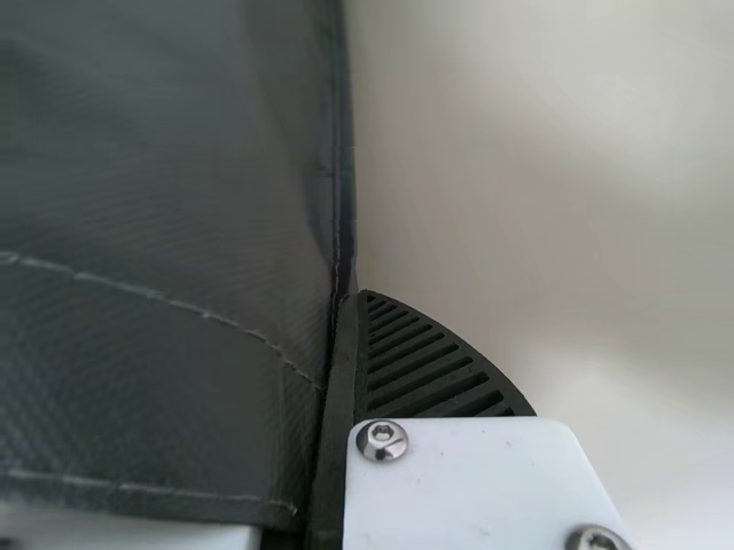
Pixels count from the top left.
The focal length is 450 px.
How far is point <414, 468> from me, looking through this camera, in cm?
Looks like 6.2 cm.

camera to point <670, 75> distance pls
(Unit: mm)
185 mm from the camera.

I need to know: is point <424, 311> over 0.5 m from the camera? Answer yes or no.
No.

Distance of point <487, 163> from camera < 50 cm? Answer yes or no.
Yes.

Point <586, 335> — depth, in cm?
Maybe 17.2 cm.

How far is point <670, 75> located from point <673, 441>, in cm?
Estimated: 14.5 cm.

